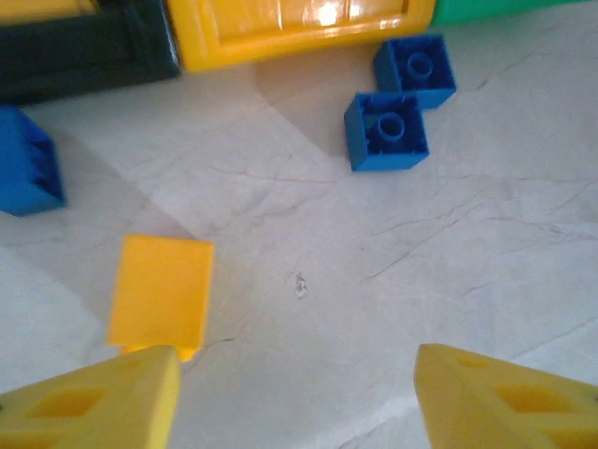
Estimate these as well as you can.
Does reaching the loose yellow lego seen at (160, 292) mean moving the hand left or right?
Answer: left
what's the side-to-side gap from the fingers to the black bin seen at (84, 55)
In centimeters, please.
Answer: 7.8cm left
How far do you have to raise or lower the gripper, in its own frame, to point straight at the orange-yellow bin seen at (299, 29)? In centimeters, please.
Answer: 7.9cm up
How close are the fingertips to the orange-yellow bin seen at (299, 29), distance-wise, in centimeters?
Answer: roughly 13.5cm
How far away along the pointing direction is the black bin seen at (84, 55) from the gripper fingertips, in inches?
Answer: roughly 3.2in
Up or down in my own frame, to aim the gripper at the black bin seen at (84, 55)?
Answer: up
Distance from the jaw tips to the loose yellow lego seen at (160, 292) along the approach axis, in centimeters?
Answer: roughly 4.3cm
